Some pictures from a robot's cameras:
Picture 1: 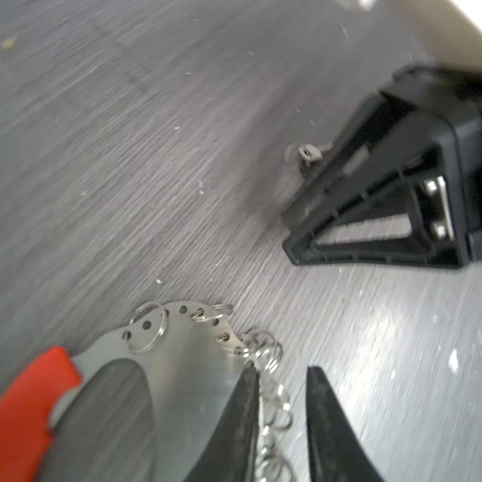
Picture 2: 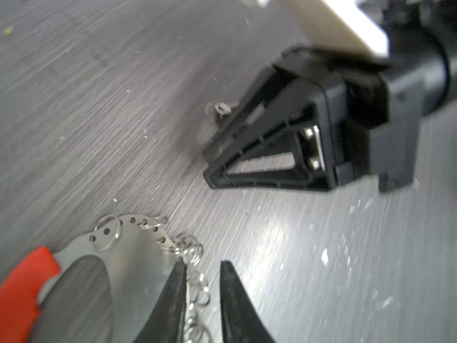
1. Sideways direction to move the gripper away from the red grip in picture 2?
Right.
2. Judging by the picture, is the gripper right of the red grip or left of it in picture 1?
Right.
